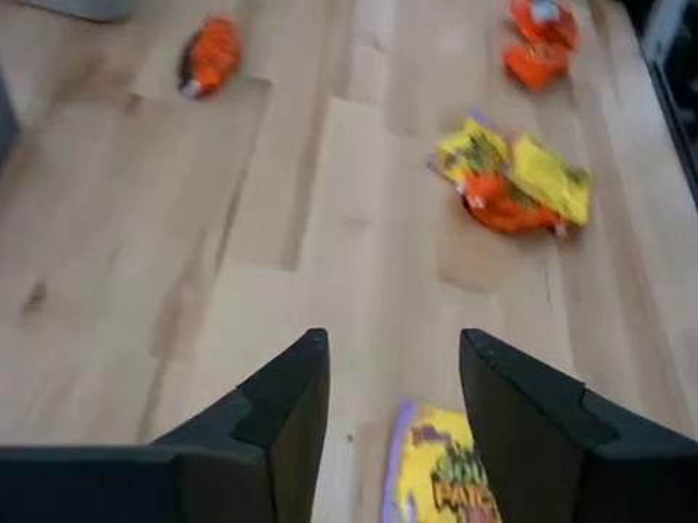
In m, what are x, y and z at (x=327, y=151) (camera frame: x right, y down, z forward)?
(-0.015, -0.076, 0.328)

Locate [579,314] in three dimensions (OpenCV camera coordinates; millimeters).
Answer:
(152, 35, 307)

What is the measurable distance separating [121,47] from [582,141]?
0.37 meters

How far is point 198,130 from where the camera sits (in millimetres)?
312

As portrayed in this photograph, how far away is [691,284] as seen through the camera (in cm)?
34.3

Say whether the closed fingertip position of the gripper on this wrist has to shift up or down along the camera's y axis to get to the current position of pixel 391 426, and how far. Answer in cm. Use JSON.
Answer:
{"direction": "down", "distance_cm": 6.6}

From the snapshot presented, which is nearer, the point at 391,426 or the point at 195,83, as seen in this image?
the point at 391,426

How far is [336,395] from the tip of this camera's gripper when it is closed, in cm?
14.7

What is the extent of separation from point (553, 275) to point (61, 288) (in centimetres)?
29.7

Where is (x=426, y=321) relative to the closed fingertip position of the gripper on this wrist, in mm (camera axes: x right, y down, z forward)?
(35, 16, 171)

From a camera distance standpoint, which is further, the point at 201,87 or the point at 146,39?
the point at 146,39

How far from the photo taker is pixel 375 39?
15.84 inches

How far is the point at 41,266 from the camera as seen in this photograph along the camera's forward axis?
24.6 centimetres

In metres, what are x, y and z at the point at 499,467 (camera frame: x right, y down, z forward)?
(0.027, 0.037, 0.083)

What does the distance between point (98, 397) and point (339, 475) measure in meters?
0.12

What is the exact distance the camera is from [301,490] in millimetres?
77

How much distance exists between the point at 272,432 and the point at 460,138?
0.32 m

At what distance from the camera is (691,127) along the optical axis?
26.08 inches

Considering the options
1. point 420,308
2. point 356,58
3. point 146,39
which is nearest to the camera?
point 420,308

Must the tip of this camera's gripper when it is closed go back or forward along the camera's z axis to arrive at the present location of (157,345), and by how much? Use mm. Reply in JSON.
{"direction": "forward", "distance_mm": 130}

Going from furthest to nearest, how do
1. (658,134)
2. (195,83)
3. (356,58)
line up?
(658,134) > (356,58) > (195,83)

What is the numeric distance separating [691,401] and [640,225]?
136mm

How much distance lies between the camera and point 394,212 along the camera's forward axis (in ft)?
1.03

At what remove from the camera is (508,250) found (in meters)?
0.32

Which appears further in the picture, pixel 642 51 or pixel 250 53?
pixel 642 51

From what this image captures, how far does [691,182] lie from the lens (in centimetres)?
40.4

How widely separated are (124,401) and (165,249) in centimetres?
8.5
